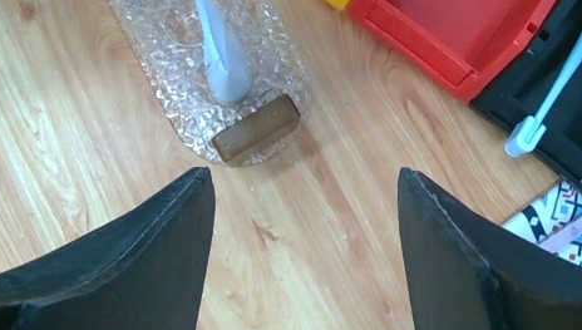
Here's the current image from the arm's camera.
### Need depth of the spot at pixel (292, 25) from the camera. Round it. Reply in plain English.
The depth is 44 cm.

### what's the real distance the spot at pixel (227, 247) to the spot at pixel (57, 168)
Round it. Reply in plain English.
Just about 15 cm.

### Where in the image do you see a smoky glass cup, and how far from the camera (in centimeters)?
There isn't a smoky glass cup in this view.

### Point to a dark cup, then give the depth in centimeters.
I can't see the dark cup here.

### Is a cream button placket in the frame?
Nope

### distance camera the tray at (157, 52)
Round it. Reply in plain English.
Around 43 cm.

